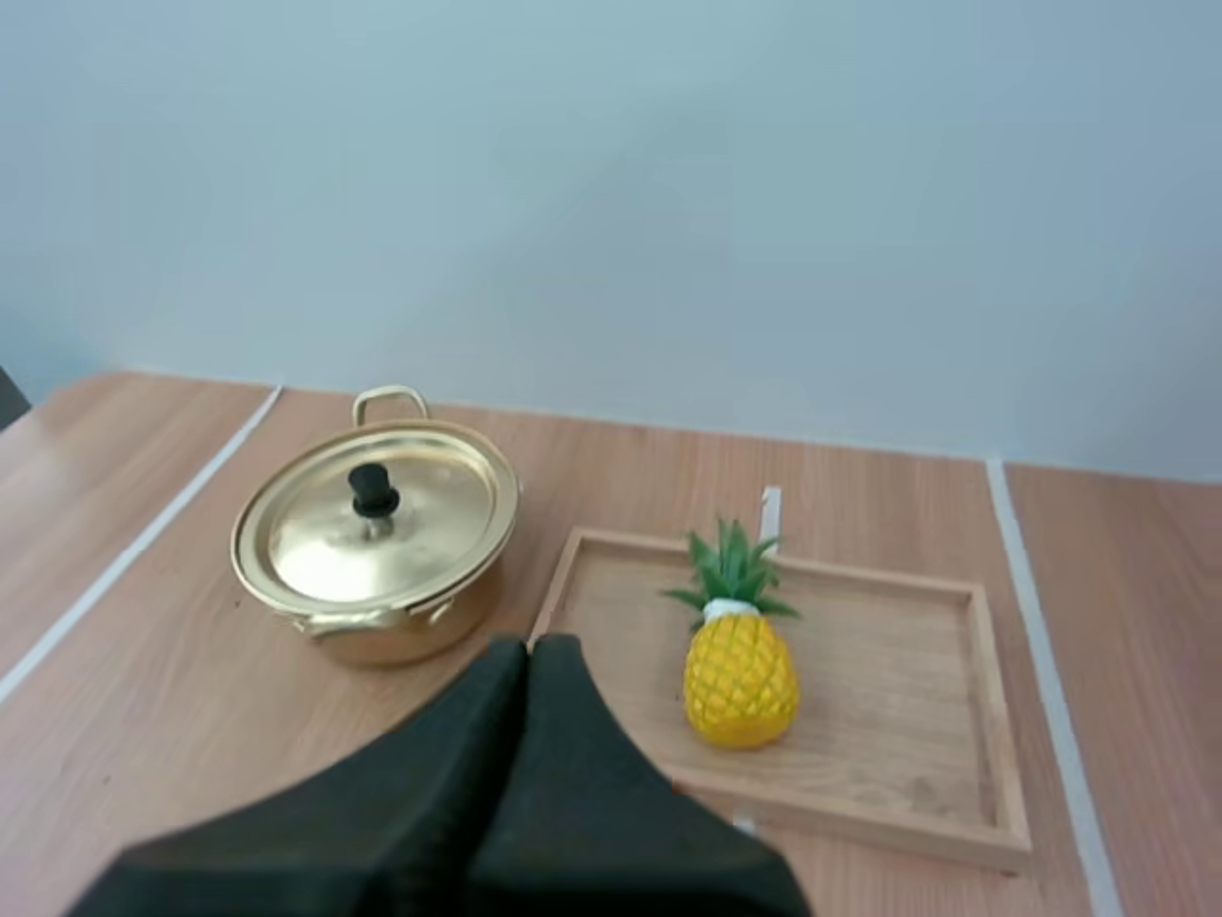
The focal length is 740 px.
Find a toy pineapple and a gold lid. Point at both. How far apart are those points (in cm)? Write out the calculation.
Toy pineapple: pixel (739, 682), depth ≈ 34.1 cm
Gold lid: pixel (379, 520), depth ≈ 39.8 cm
Offset in the image plane ≈ 19.8 cm
Depth offset = 39.8 − 34.1 = 5.7 cm
Distance = √(offset in the image plane² + depth offset²) = √(19.8² + 5.7²) = 20.6 cm
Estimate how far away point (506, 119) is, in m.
0.48
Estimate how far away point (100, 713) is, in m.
0.40
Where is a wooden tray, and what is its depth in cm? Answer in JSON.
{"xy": [898, 753], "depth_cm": 35.1}
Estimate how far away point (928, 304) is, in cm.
50.6
